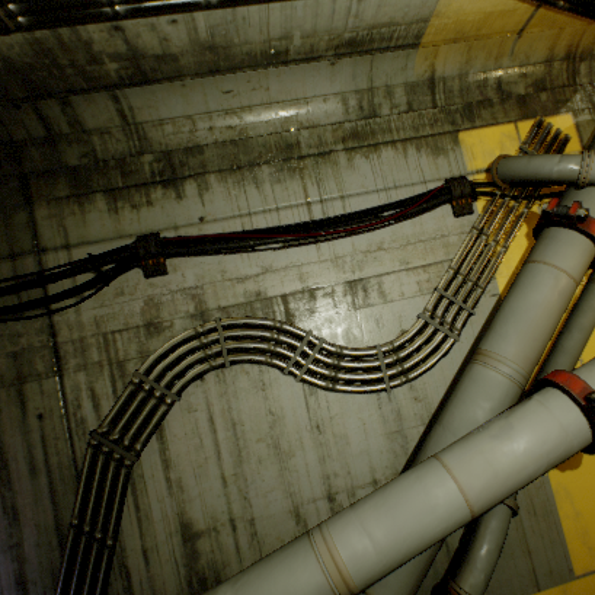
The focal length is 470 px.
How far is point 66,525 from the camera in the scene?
4.07 metres

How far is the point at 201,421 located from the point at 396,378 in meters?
1.80

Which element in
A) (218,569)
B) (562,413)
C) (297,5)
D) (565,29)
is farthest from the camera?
(565,29)

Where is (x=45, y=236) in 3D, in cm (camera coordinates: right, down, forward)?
(-223, -54, 441)

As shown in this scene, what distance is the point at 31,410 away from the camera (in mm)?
4195

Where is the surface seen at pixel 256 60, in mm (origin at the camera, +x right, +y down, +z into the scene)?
(-334, -2053, 4134)

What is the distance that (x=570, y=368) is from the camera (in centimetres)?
399

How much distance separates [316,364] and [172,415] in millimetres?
1346

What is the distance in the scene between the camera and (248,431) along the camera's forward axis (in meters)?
4.22

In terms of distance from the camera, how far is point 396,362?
14.1ft

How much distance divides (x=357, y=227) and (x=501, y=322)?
157cm

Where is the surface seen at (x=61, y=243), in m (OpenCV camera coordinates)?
(-2.09, -0.48, 4.41)

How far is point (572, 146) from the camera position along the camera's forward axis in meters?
4.71

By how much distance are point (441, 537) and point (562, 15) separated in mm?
4725

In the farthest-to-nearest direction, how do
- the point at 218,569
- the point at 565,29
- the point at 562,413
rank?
the point at 565,29, the point at 218,569, the point at 562,413

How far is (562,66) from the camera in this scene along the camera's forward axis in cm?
477

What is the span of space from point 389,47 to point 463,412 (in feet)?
10.9

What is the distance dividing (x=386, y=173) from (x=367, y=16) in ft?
4.45

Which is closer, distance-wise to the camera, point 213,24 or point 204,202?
point 213,24

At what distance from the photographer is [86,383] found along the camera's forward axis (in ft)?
13.9

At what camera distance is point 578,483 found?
4226 mm

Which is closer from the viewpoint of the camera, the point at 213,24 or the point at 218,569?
the point at 213,24

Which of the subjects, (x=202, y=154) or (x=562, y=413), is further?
(x=202, y=154)
